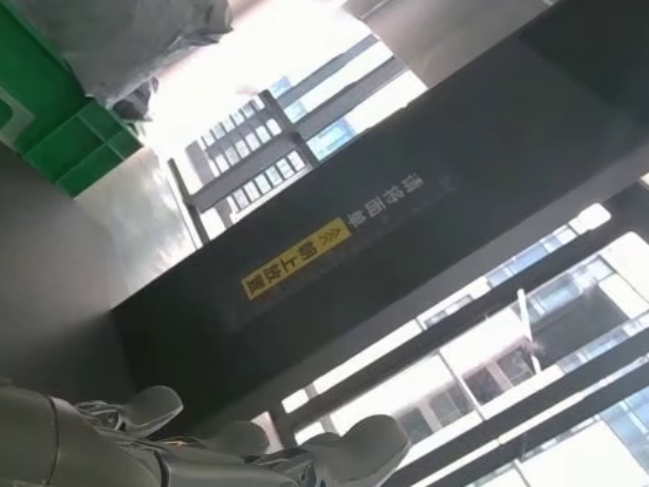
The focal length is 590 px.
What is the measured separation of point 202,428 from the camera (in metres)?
0.403

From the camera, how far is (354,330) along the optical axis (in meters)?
0.406

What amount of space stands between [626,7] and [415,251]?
22.5cm

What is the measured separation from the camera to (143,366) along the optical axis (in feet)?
1.443

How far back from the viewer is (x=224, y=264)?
1.529 feet

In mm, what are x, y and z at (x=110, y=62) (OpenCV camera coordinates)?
(-201, -170, 544)

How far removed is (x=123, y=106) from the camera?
0.592 m

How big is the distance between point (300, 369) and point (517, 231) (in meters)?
0.169

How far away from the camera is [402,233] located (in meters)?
0.427

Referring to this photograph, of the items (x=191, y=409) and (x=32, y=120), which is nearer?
(x=191, y=409)

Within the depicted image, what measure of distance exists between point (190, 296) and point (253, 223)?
78 mm

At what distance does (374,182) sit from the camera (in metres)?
0.458

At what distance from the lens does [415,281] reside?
1.329 feet

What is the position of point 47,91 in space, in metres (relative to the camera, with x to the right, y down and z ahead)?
(-0.268, -0.148, 0.551)

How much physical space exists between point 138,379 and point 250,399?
97mm

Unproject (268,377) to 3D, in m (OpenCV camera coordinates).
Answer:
(-0.039, 0.093, 0.404)

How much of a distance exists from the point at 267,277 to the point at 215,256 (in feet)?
0.182

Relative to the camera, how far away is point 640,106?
40.9 centimetres
